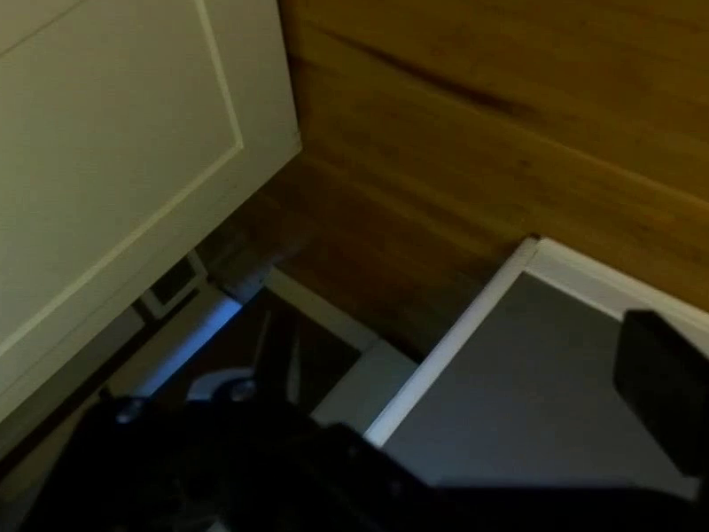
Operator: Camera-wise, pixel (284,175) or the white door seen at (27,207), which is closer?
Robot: The white door seen at (27,207), I think.
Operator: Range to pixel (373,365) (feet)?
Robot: It's about 9.4 feet away.
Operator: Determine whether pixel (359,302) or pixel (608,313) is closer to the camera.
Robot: Pixel (608,313) is in front.
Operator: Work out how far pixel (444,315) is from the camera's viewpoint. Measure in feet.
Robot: Around 7.5 feet.
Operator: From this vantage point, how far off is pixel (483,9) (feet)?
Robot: Pixel (483,9) sits about 4.1 feet away.
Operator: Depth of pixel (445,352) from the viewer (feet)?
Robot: Looks like 4.9 feet.
